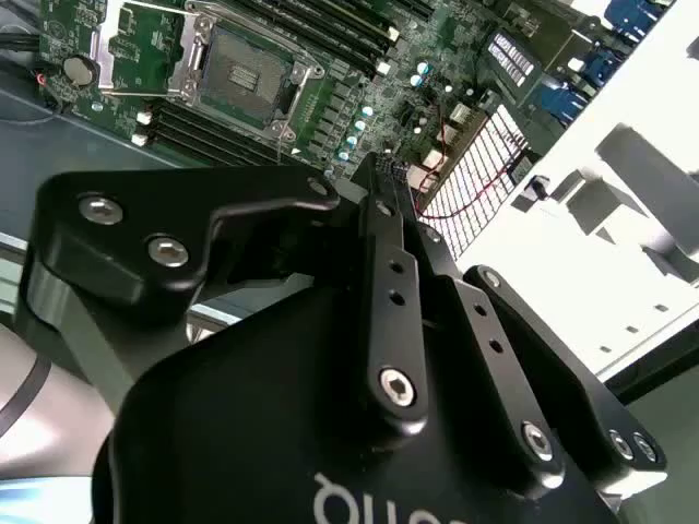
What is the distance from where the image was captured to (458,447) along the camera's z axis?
2.97 inches

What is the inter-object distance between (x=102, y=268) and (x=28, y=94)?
0.37 meters

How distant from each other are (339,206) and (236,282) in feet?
0.11

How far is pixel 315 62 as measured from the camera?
1.018 ft

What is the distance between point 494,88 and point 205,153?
229 mm

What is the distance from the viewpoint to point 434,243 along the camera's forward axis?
129 millimetres

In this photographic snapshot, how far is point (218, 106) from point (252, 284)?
0.27m

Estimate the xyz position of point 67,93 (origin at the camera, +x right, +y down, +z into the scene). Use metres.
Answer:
(-0.219, -0.131, 0.334)

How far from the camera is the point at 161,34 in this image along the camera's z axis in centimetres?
30.5

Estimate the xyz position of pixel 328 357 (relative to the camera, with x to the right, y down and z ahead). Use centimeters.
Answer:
(-0.3, 1.7, 7.8)

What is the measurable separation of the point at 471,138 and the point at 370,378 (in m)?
0.27

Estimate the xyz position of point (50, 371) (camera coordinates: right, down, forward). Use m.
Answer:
(-0.284, 0.107, 0.411)

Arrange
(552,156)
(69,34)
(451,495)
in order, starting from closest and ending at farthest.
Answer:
1. (451,495)
2. (552,156)
3. (69,34)

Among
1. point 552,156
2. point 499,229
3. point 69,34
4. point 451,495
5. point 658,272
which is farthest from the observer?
point 658,272

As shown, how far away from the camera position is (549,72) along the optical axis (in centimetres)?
20.7

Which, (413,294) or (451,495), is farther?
(413,294)

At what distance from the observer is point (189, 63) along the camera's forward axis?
0.31 meters

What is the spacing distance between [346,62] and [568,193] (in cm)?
19.8

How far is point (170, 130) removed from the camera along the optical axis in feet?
1.14

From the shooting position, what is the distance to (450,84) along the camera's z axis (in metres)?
0.31

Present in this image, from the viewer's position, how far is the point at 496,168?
0.836 feet

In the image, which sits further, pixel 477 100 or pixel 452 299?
pixel 477 100

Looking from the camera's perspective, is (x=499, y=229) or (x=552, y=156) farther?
(x=499, y=229)
